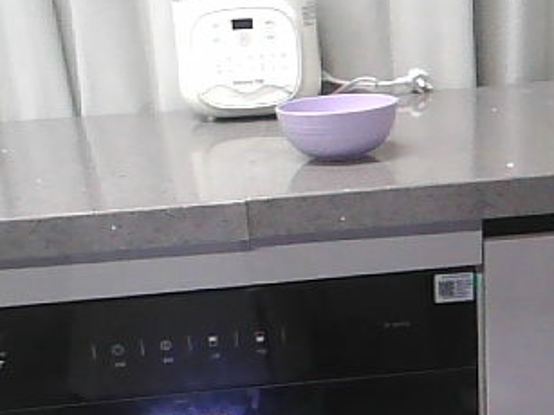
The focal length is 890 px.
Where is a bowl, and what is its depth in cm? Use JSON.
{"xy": [347, 127], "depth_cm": 92.6}
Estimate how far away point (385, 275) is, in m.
0.891
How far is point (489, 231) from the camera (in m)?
0.882
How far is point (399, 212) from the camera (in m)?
0.854
